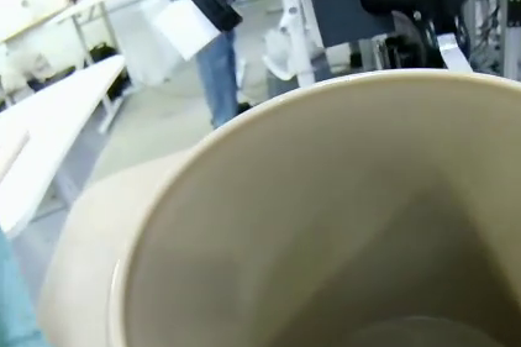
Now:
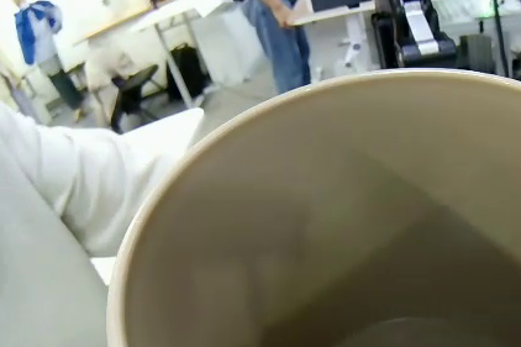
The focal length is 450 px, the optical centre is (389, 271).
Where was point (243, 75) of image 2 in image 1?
[164, 75]
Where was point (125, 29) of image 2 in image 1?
[42, 26]
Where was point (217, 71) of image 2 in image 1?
[137, 70]
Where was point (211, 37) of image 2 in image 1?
[131, 33]
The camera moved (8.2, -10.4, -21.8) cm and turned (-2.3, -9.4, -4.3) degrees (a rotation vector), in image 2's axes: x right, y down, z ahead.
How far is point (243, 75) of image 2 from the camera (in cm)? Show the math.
Same point in image 1: (164, 75)
Lens distortion: too large to triangulate
Depth by eye ≈ 287.5 cm
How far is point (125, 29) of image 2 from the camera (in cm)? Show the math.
Same point in image 1: (42, 26)
Lens distortion: too large to triangulate
Depth by eye ≈ 248.1 cm
